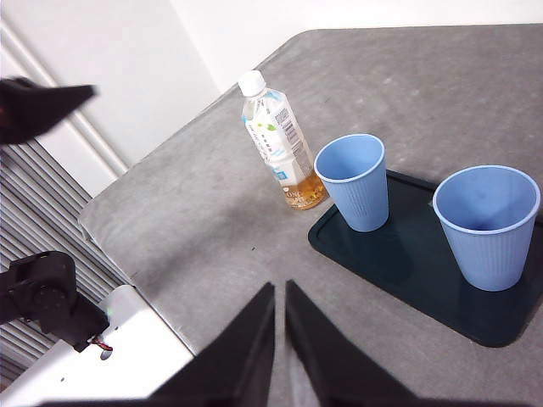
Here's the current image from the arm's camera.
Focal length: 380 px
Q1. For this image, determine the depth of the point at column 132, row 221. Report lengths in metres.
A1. around 0.725 meters

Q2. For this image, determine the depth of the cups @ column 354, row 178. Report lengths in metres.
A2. around 0.418 meters

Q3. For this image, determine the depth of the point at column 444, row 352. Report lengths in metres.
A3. around 0.366 meters

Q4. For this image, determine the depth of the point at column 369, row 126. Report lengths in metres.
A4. around 0.648 meters

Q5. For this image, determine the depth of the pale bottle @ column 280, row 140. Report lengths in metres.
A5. around 0.492 meters

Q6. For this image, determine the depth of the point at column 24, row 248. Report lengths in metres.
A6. around 1.116 meters

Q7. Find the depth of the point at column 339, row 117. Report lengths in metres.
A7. around 0.698 meters

